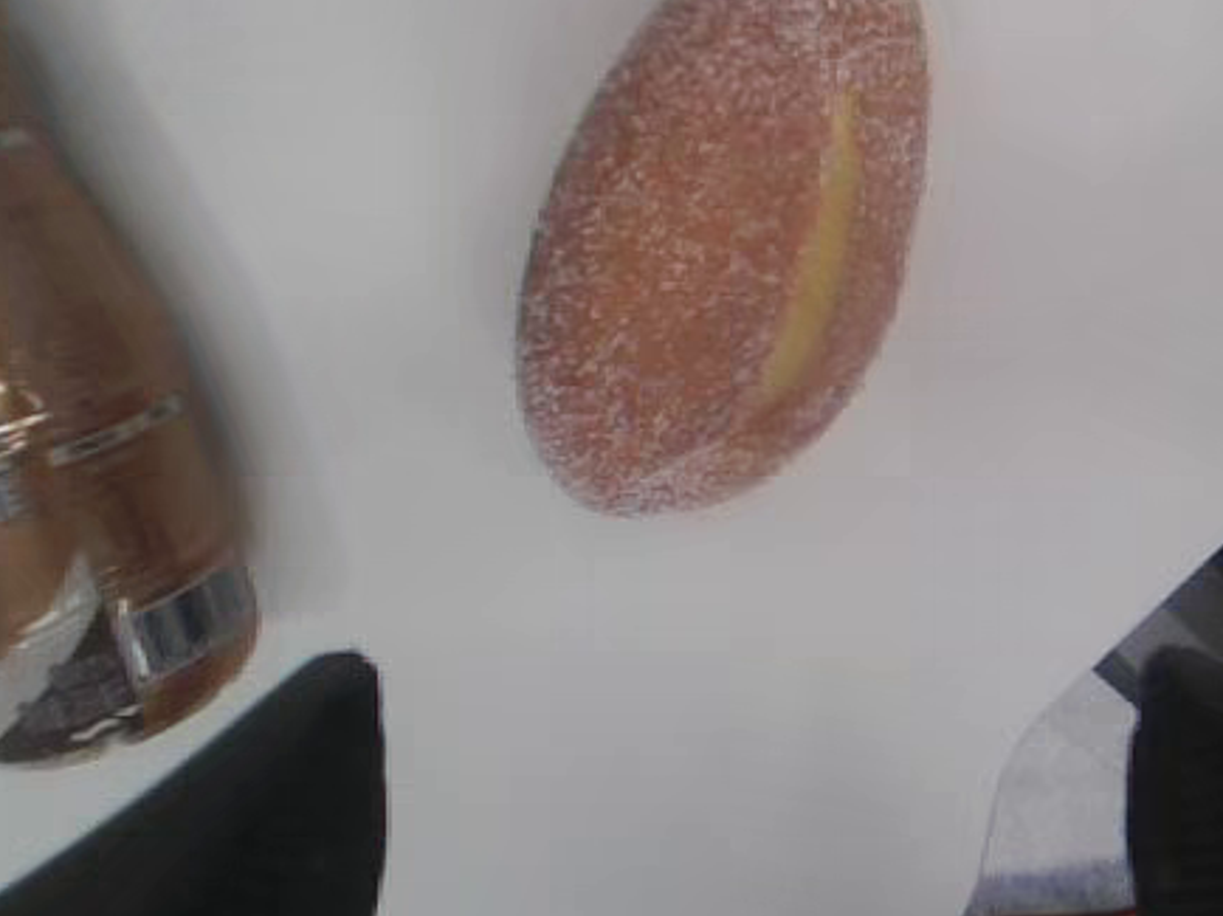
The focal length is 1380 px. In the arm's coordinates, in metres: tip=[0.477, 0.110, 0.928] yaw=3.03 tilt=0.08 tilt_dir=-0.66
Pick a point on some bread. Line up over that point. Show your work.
Bread: pixel (719, 246)
Spot straight below the gripper: (795, 360)
Error right in the image ≈ -0.011 m
Error up in the image ≈ 0.021 m
Image right, in the arm's axes = (cos(yaw), sin(yaw)) = (cos(3.03), sin(3.03)) = (-0.994, 0.111)
Image up, in the arm's axes = (-sin(yaw), cos(yaw)) = (-0.111, -0.994)
Move = error right * image right + error up * image up = -0.011 * (-0.994, 0.111) + 0.021 * (-0.111, -0.994) = (0.009, -0.022) m
New position = tip + move = (0.477, 0.110) + (0.009, -0.022) = (0.486, 0.088) m
Distance to move = sqrt(0.009^2 + (-0.022)^2) = 0.024 m
Lined up to begin with (within 0.02 m)? 0.024 >= 0.02, so no
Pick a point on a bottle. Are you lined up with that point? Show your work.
Bottle: pixel (18, 438)
Spot straight below the gripper: (795, 360)
Error right in the image ≈ -0.130 m
Error up in the image ≈ -0.015 m
Image right, in the arm's axes = (cos(yaw), sin(yaw)) = (cos(3.03), sin(3.03)) = (-0.994, 0.111)
Image up, in the arm's axes = (-sin(yaw), cos(yaw)) = (-0.111, -0.994)
Move = error right * image right + error up * image up = -0.130 * (-0.994, 0.111) + (-0.015) * (-0.111, -0.994) = (0.131, 0.000) m
New position = tip + move = (0.477, 0.110) + (0.131, 0.000) = (0.608, 0.110) m
Distance to move = sqrt(0.131^2 + 0.000^2) = 0.131 m
Lined up (within 0.02 m)? 0.131 >= 0.02, so no
